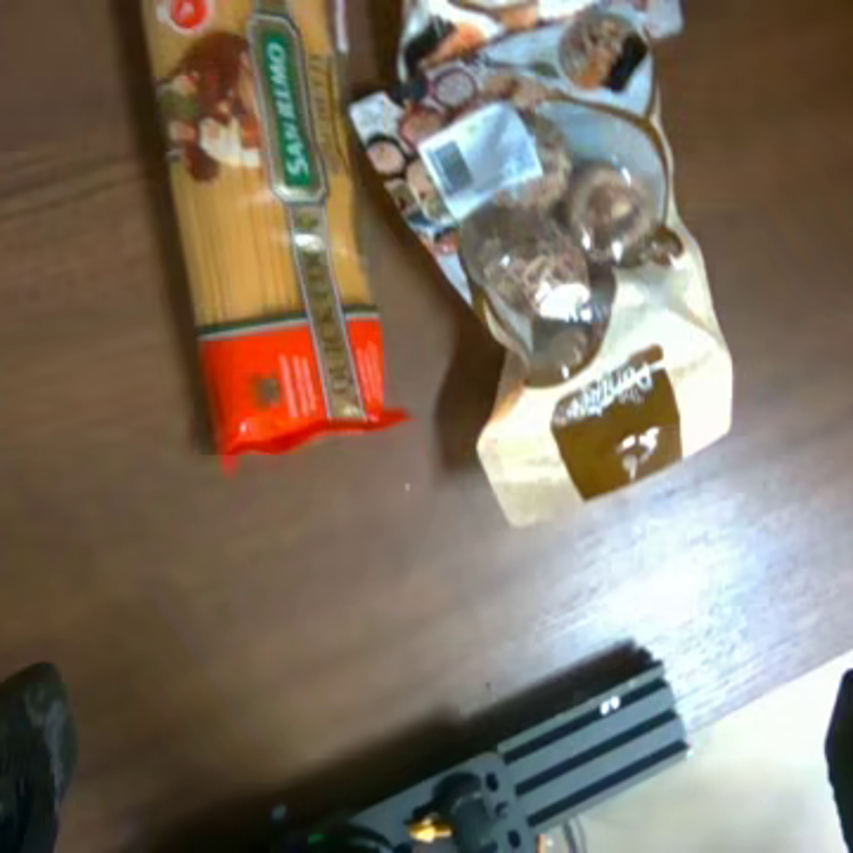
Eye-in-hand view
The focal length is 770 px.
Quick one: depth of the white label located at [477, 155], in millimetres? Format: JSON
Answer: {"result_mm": 362}
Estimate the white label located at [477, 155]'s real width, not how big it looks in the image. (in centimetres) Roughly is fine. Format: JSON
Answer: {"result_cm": 5}
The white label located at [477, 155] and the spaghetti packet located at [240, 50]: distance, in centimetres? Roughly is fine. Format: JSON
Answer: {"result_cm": 11}
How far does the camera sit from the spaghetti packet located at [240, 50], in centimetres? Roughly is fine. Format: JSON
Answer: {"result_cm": 32}
